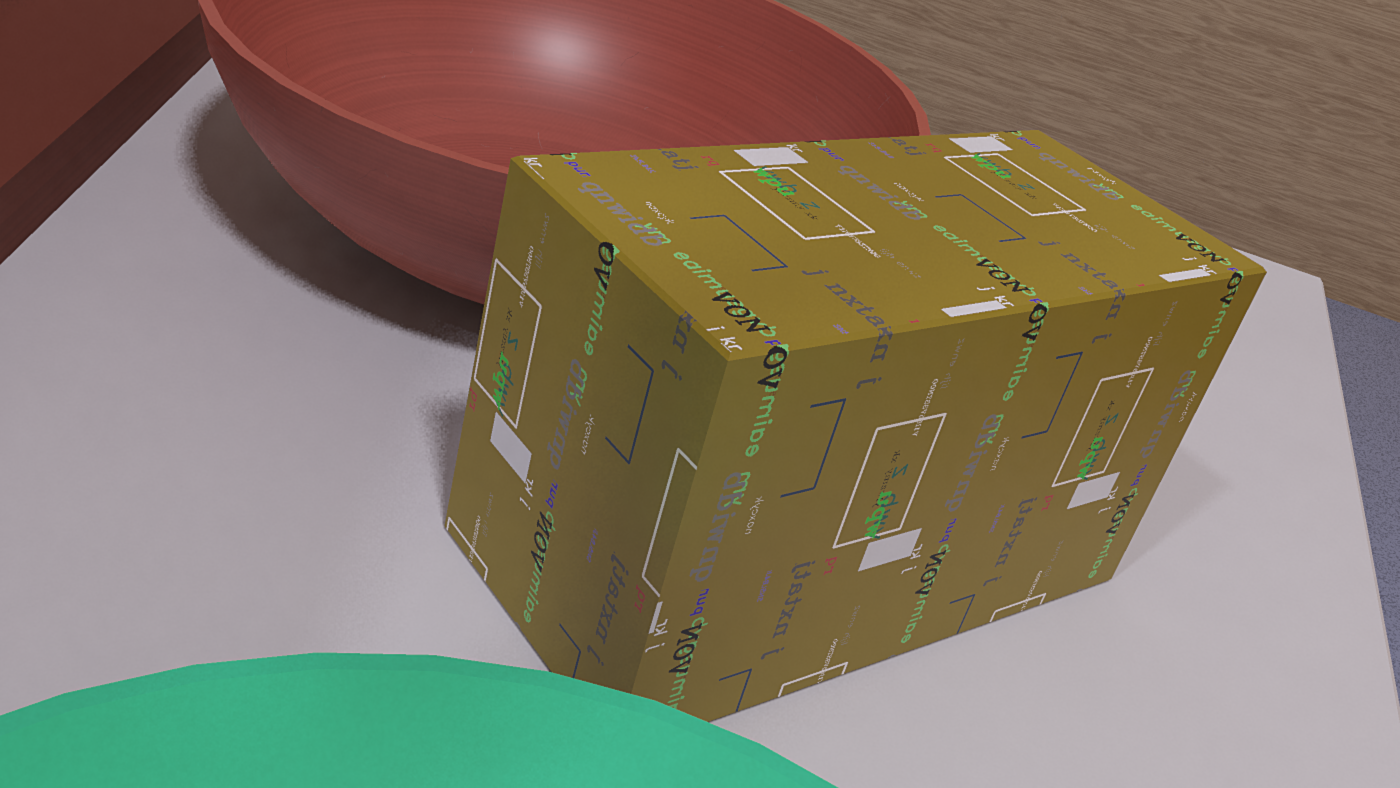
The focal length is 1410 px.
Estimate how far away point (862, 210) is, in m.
0.238
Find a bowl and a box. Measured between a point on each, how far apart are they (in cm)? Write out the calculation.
Bowl: pixel (520, 101), depth ~ 41.1 cm
Box: pixel (821, 399), depth ~ 20.3 cm
Difference across the image ~ 11.1 cm
Depth difference = 41.1 - 20.3 = 20.8 cm
Straight-line distance = sqrt(difference across the image**2 + depth difference**2) = sqrt(11.1**2 + 20.8**2) = 23.6 cm
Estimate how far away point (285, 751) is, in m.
0.178
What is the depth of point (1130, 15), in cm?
249.2
